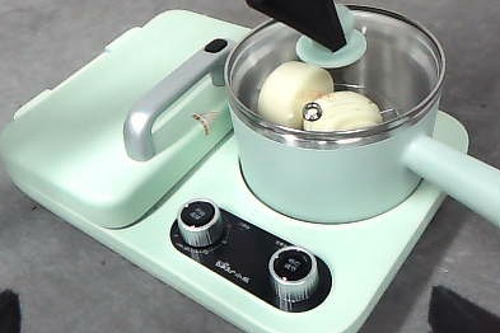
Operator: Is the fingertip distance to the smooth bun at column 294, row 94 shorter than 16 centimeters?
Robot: no
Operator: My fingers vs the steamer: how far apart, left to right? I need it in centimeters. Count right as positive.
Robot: 7.3
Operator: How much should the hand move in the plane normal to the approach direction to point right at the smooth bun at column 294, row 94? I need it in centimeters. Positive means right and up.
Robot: 5.4, -3.3
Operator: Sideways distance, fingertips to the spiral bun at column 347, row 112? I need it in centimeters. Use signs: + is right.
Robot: 8.8
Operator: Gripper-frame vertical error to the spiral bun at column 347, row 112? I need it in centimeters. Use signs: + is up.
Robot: -3.7
